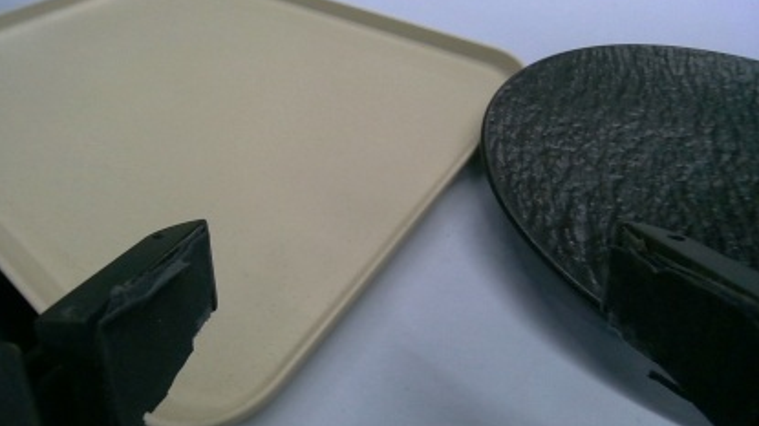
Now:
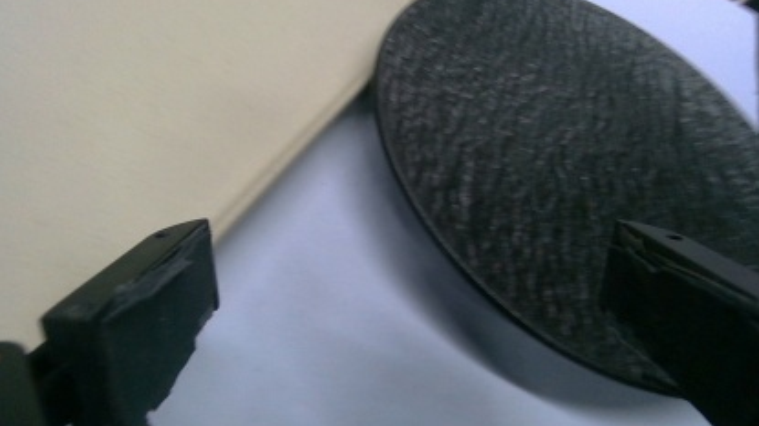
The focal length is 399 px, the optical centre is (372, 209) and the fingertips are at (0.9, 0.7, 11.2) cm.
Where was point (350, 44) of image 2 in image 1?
[457, 123]
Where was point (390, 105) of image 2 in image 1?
[498, 163]
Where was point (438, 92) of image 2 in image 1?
[540, 149]
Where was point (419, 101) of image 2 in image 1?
[524, 158]
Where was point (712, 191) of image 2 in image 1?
out of view
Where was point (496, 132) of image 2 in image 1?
[605, 177]
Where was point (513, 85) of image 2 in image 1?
[616, 133]
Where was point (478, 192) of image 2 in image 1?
[593, 230]
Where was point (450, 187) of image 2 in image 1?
[564, 226]
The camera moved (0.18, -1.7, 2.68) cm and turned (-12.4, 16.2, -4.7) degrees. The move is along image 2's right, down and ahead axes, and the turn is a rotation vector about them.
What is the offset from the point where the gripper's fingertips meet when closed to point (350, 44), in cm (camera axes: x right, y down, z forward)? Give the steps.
Match in image 1: (457, 123)
Lens distortion: small
Corrected for the turn = (457, 123) rotated by (12.4, -16.2, 4.7) degrees = (355, 33)
Shift in y = 33 − 44 = -11 px
Pixels from centre = 33 − 209 = -176 px
Depth = (focal length × move down − pixels from centre × move ahead) / shift = (399 × (-1.7) − (-176) × 2.68) / (-11) = (-678.3 − (-471.68)) / (-11) = -206.62 / (-11) = 18.8 cm
Right of the camera = (x − centre x) × depth / focal length = (350 − 372) × 18.8 / 399 = -1.0 cm
Down from the camera = (y − centre y) × depth / focal length = (44 − 209) × 18.8 / 399 = -7.8 cm
Offset = (right, down, depth) − fingertips = (-1.0, -7.8, 18.8) − (0.9, 0.7, 11.2) = (-1.9, -8.5, 7.6) cm
If I closed now, would that point be between the fingertips? no
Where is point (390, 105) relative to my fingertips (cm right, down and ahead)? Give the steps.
Match in image 1: (498, 163)
Lens distortion: small
Corrected for the turn = (498, 163) rotated by (12.4, -16.2, 4.7) degrees = (391, 82)
Shift in y = 82 − 105 = -23 px
Pixels from centre = 82 − 209 = -127 px
Depth = (focal length × move down − pixels from centre × move ahead) / shift = (399 × (-1.7) − (-127) × 2.68) / (-23) = (-678.3 − (-340.36)) / (-23) = -337.94 / (-23) = 14.7 cm
Right of the camera = (x − centre x) × depth / focal length = (390 − 372) × 14.7 / 399 = 0.7 cm
Down from the camera = (y − centre y) × depth / focal length = (105 − 209) × 14.7 / 399 = -3.8 cm
Offset = (right, down, depth) − fingertips = (0.7, -3.8, 14.7) − (0.9, 0.7, 11.2) = (-0.2, -4.5, 3.5) cm
If I closed now, would that point be between the fingertips? no
